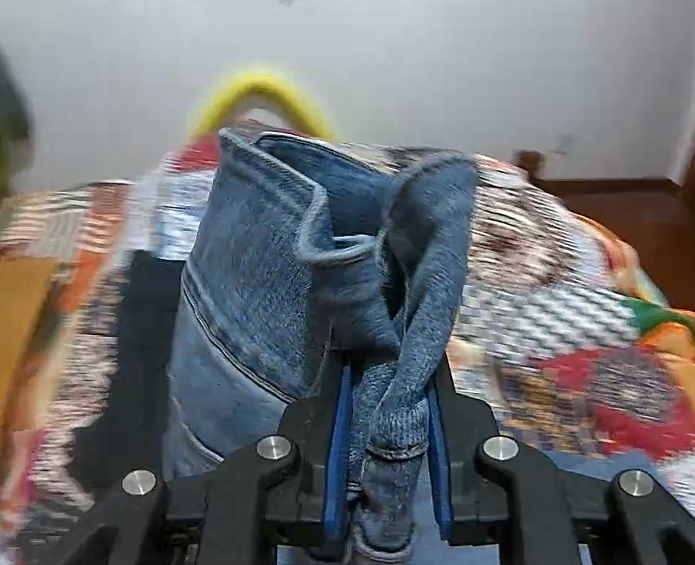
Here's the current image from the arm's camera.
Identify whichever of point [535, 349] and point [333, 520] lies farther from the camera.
Point [535, 349].
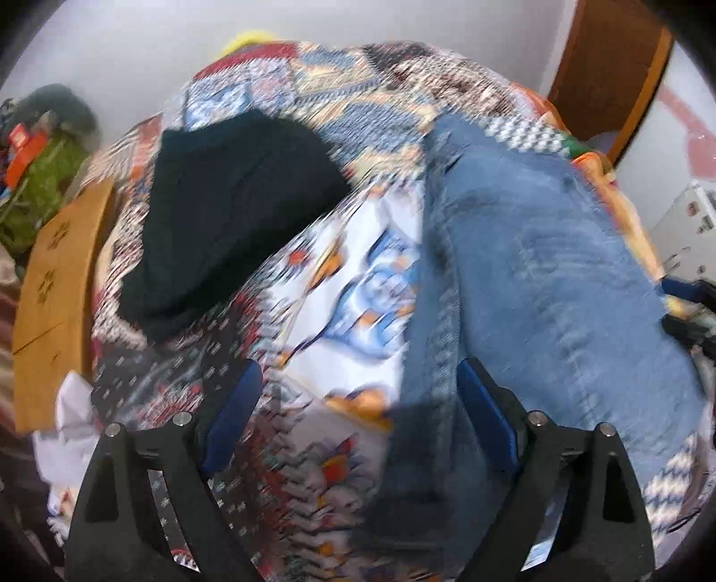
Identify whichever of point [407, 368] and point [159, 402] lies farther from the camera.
Point [159, 402].
